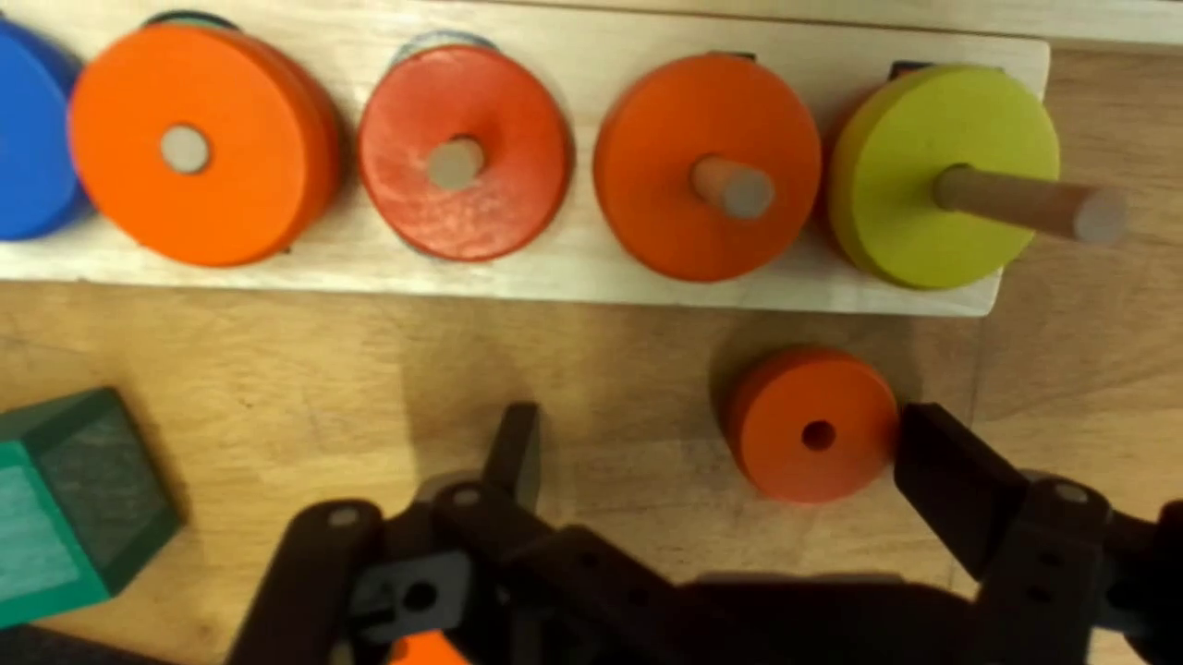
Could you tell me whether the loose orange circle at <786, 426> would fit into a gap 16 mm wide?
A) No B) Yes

A

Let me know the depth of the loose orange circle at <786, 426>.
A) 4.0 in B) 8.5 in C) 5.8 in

C

